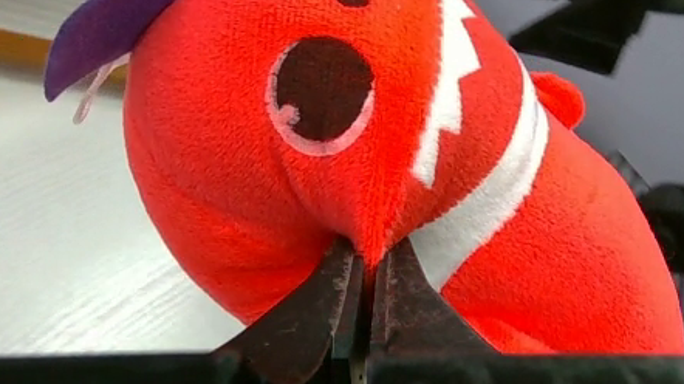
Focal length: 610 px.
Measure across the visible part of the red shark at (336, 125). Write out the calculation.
True size ≈ 12.4 cm
Edge pixels: (124, 101), (597, 155)
Size in pixels = √((597 − 124)² + (155 − 101)²) = 476 px
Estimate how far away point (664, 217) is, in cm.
53.1
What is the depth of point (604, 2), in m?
0.42
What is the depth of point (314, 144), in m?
0.12
